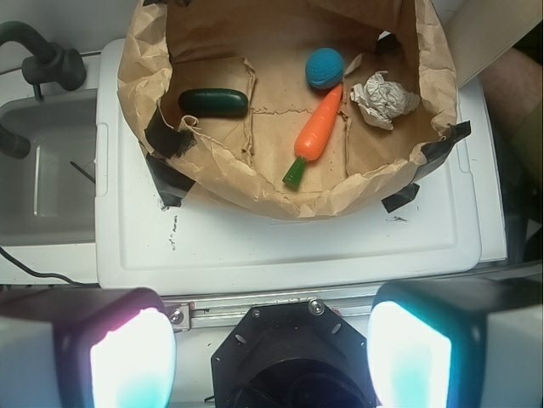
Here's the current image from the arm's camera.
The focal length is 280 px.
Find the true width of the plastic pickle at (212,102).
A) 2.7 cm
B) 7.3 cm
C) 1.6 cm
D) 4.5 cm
A

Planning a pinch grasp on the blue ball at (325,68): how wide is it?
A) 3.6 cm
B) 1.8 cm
A

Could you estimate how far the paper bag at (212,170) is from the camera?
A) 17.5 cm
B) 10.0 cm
A

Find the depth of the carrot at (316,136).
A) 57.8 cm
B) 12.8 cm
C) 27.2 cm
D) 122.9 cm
C

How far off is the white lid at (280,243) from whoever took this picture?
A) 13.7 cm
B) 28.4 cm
B

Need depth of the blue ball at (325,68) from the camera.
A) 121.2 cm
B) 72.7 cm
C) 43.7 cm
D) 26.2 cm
D

